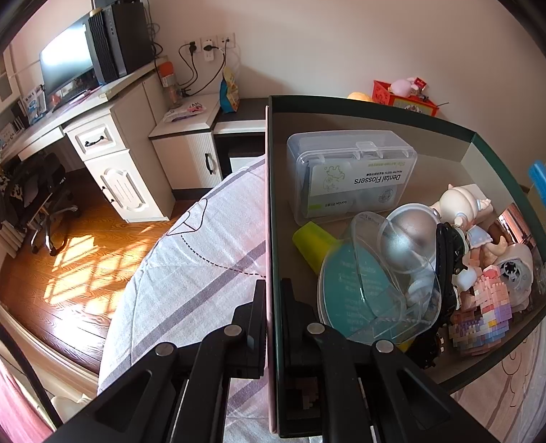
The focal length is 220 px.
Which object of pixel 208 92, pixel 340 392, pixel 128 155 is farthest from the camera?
pixel 208 92

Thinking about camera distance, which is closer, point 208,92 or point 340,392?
point 340,392

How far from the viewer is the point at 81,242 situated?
98.8 centimetres

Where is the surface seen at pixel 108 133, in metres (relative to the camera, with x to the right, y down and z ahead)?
(-0.607, -0.336, 0.610)

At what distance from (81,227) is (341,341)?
1.618 meters

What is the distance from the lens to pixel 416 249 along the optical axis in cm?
9.8

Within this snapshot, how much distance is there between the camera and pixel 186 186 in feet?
3.557

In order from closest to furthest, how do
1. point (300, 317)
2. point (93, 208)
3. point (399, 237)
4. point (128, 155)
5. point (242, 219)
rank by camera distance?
point (300, 317), point (399, 237), point (242, 219), point (128, 155), point (93, 208)

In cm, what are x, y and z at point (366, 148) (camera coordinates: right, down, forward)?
(5.6, -4.4, 12.0)

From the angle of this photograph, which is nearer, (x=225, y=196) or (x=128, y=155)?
(x=225, y=196)

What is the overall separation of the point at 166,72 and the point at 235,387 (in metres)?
1.185

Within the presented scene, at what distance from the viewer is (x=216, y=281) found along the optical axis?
13.5 centimetres

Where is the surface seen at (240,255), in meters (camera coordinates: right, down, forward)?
(-0.022, 0.023, 0.147)

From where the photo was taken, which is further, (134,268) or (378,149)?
(134,268)

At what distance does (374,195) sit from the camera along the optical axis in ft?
0.469

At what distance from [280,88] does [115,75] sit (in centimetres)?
82.1

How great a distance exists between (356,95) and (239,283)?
3.240ft

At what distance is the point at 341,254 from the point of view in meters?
0.106

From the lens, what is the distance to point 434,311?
0.080 meters

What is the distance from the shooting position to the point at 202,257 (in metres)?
0.145

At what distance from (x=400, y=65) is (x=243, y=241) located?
4.346ft

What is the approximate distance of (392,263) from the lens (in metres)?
0.099

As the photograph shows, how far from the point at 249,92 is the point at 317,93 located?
1.204 ft
